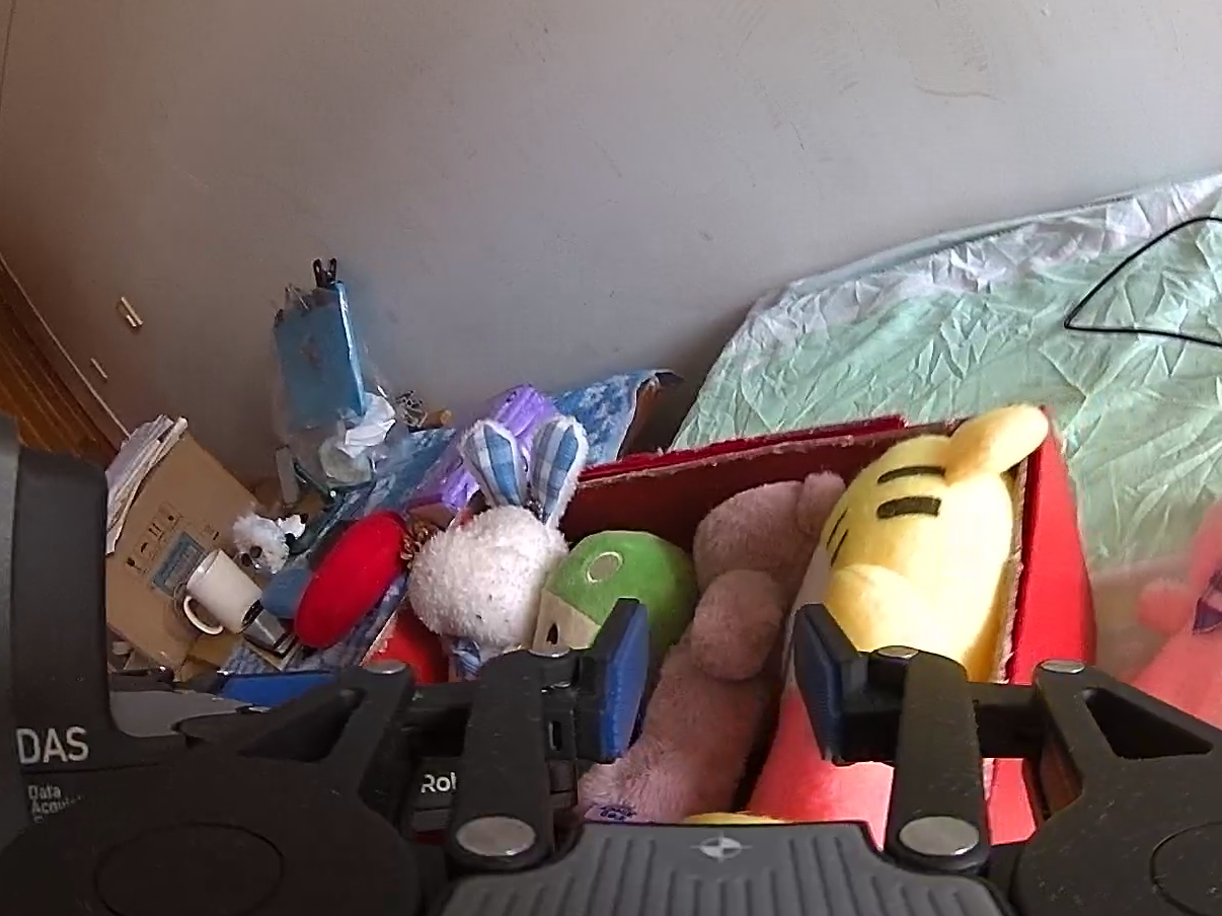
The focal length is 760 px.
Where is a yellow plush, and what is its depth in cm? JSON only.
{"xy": [917, 540], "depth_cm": 19.0}
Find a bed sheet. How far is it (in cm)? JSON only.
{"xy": [951, 324], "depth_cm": 54.5}
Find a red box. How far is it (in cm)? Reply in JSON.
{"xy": [664, 493], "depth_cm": 33.2}
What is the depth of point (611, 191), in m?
0.74
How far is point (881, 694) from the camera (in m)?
0.10
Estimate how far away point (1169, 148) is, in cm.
50.7
